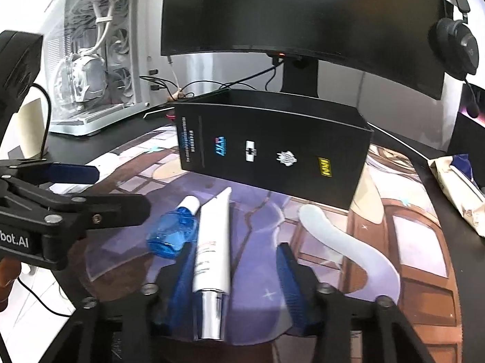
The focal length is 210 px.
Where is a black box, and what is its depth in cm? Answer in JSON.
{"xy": [302, 147], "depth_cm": 15.4}
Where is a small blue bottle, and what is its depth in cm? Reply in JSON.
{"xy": [176, 227], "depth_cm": 13.3}
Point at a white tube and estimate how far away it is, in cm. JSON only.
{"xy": [212, 264], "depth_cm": 10.3}
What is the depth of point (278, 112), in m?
0.15
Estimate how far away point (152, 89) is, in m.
0.47
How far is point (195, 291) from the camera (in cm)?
9.2
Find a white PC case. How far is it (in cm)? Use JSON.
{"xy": [82, 63], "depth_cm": 31.5}
